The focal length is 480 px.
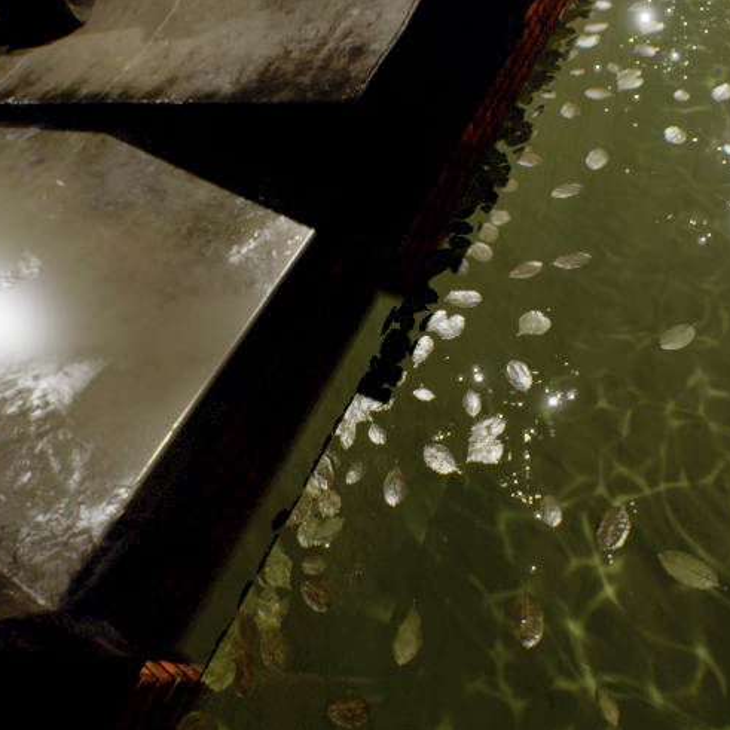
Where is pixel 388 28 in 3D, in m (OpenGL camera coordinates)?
(0.08, 1.20, -1.61)

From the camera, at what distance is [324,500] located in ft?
6.59

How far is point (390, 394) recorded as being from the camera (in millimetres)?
2183

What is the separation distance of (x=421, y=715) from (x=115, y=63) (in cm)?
525

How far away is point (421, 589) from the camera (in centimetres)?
457

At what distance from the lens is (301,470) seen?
2.40 meters

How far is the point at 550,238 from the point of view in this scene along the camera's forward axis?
5373 mm

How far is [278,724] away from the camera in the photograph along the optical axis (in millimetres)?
2529

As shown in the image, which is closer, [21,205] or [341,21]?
[341,21]

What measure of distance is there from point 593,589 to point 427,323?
12.7ft

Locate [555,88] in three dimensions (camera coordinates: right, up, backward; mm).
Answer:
(1568, 2298, -3855)

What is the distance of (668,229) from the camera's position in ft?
21.4

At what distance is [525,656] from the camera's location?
457cm

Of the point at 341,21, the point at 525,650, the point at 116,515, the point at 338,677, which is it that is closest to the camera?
the point at 116,515

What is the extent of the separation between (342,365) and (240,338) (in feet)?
2.91

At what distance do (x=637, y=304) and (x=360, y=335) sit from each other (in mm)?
4938

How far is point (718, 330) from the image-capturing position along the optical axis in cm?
590

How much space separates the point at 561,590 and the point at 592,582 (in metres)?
0.33

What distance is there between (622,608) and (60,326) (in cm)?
524

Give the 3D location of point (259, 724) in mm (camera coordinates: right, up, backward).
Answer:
(-501, -1669, -2335)

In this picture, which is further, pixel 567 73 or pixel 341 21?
pixel 567 73

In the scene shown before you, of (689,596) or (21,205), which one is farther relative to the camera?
(689,596)

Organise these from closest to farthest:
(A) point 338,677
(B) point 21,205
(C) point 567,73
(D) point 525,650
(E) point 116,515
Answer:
(E) point 116,515 < (B) point 21,205 < (A) point 338,677 < (C) point 567,73 < (D) point 525,650
